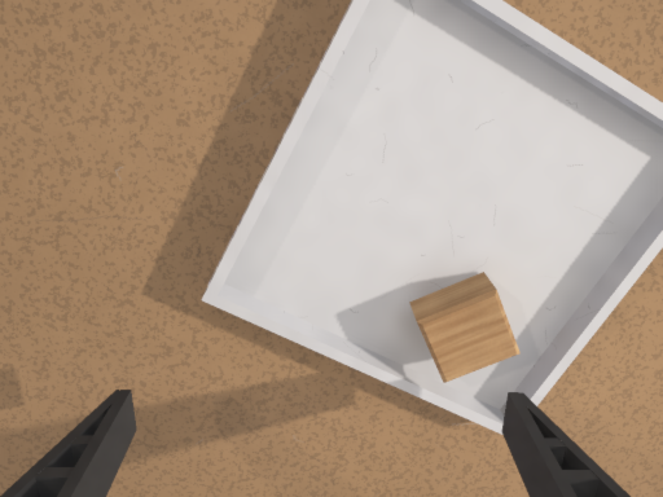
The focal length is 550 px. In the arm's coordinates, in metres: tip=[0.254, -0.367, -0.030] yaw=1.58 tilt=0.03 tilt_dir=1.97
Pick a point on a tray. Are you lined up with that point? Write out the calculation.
Tray: at (451, 197)
Spot straight below the gripper: (319, 361)
Error right in the picture: about 0.039 m
Error up in the picture: about 0.058 m
Picture right, in the arm's axes = (cos(yaw), sin(yaw)) = (cos(1.58), sin(1.58)) = (-0.009, 1.000)
Picture up, in the arm's axes = (-sin(yaw), cos(yaw)) = (-1.000, -0.009)
Move = error right * picture right + error up * picture up = 0.039 * (-0.009, 1.000) + 0.058 * (-1.000, -0.009) = (-0.058, 0.038) m
Goal = tip + move = (0.254, -0.367) + (-0.058, 0.038) = (0.196, -0.329) m
Distance to move = sqrt((-0.058)^2 + 0.038^2) = 0.069 m
Lined up (within 0.02 m)? 0.069 >= 0.02, so no
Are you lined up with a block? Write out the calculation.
Block: at (465, 326)
Spot straight below the gripper: (319, 361)
Error right in the picture: about 0.043 m
Error up in the picture: about 0.023 m
Picture right, in the arm's axes = (cos(yaw), sin(yaw)) = (cos(1.58), sin(1.58)) = (-0.009, 1.000)
Picture up, in the arm's axes = (-sin(yaw), cos(yaw)) = (-1.000, -0.009)
Move = error right * picture right + error up * picture up = 0.043 * (-0.009, 1.000) + 0.023 * (-1.000, -0.009) = (-0.023, 0.043) m
Goal = tip + move = (0.254, -0.367) + (-0.023, 0.043) = (0.231, -0.324) m
Distance to move = sqrt((-0.023)^2 + 0.043^2) = 0.049 m
Lined up (within 0.02 m)? 0.049 >= 0.02, so no
